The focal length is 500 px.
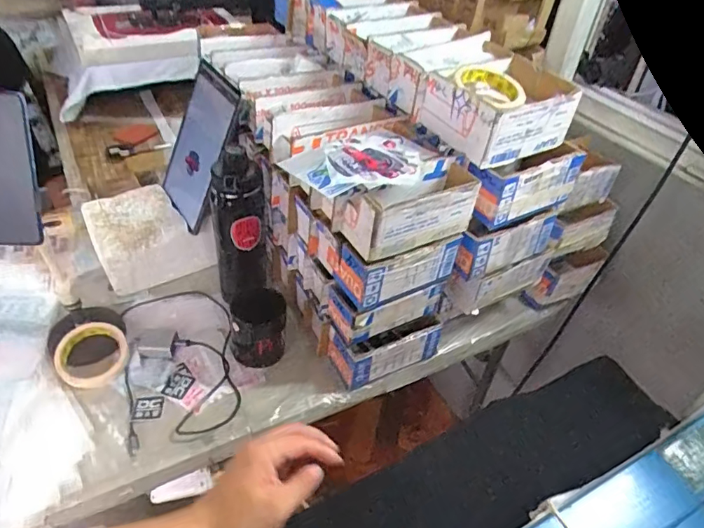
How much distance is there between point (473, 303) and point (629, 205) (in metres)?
0.340

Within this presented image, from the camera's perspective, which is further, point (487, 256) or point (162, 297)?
point (162, 297)

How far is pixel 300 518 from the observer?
0.501 meters

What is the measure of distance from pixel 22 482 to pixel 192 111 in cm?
58.2

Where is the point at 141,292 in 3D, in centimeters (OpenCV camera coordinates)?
(-36.9, 5.0, 88.4)

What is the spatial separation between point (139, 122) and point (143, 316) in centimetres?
88.9

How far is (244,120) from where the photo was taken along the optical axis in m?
0.793

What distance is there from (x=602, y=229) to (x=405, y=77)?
449 mm

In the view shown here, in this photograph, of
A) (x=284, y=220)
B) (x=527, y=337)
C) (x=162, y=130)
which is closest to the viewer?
(x=284, y=220)

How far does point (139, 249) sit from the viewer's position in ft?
2.803

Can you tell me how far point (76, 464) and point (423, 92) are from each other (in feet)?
2.147

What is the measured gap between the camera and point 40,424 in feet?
2.225

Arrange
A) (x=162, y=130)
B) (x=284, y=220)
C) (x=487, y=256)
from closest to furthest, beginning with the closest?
(x=487, y=256), (x=284, y=220), (x=162, y=130)

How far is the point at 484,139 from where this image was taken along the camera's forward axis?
611 millimetres

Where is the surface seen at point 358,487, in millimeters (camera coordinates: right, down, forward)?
(6, 227, 512)

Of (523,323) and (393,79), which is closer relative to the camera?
(393,79)

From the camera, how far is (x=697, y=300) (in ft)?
2.652

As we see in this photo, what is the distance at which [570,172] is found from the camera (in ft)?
2.251

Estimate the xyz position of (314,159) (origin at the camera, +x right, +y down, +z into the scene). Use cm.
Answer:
(-4.5, -12.6, 60.6)

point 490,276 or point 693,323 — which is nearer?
point 490,276

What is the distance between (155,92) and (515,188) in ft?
4.629

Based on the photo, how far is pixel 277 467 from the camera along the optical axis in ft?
1.493

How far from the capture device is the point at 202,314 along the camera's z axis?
0.845m
